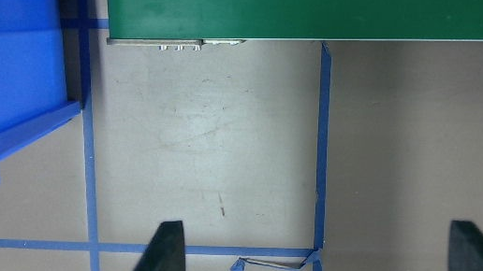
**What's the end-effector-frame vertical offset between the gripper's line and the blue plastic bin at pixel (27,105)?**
0.3 inches up.

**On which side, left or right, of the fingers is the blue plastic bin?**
Left.

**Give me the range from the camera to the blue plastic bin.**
14.4 inches.

